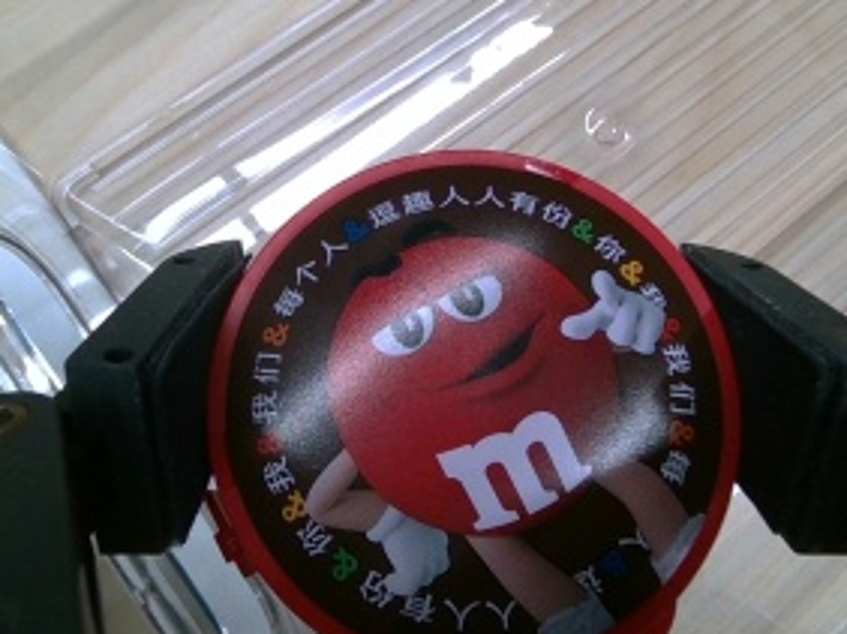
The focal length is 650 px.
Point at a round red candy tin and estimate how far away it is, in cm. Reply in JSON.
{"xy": [473, 392], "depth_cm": 8.1}
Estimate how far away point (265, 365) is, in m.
0.082
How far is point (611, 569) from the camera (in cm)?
7.6
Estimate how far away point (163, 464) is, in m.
0.072
